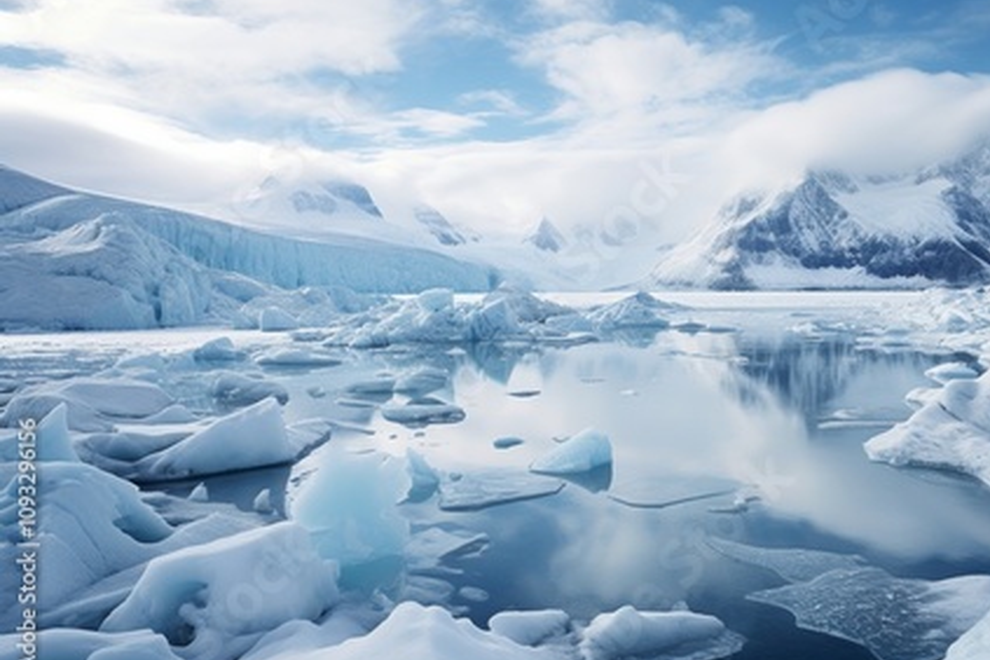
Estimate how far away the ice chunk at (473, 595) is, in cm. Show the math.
Opposite edges: (457, 593), (489, 597)
Physical size ~ 25.4 cm
Size in the image = sqrt((489 - 457)**2 + (597 - 593)**2) = 32 px
Focal length ~ 720 px
Distance = focal length * physical size / size in the image = 720 * 25.4 / 32 = 571.5 cm
